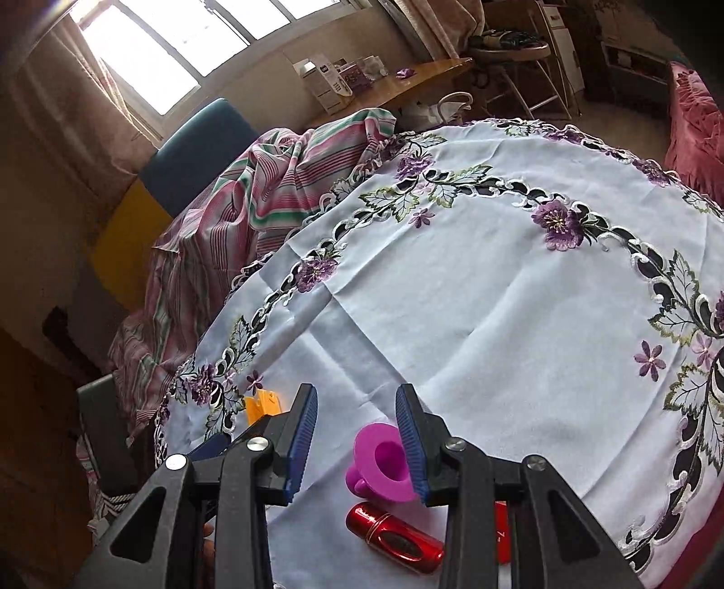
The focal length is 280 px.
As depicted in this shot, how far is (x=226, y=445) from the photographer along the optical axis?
0.239m

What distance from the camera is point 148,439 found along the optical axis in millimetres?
391

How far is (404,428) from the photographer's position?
0.100 meters

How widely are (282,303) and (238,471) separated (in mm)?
297

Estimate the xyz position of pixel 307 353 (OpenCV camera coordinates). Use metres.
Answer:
(-0.050, 0.037, 0.282)

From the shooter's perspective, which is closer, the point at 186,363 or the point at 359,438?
the point at 359,438

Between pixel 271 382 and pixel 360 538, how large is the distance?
0.611 feet

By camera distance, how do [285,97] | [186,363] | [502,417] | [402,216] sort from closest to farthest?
1. [502,417]
2. [402,216]
3. [186,363]
4. [285,97]

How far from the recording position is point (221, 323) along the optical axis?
0.399 meters

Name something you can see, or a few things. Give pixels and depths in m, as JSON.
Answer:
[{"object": "wide flange", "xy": [383, 458], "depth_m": 0.158}]

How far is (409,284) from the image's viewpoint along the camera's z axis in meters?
0.256

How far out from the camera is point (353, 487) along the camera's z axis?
6.30 inches

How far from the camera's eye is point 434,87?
602mm

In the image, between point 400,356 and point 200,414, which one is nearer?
point 400,356

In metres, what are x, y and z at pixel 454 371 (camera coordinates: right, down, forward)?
(0.072, 0.040, 0.192)

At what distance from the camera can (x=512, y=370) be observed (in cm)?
16.8

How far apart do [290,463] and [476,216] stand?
0.272 meters

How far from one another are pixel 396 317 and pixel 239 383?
207 millimetres
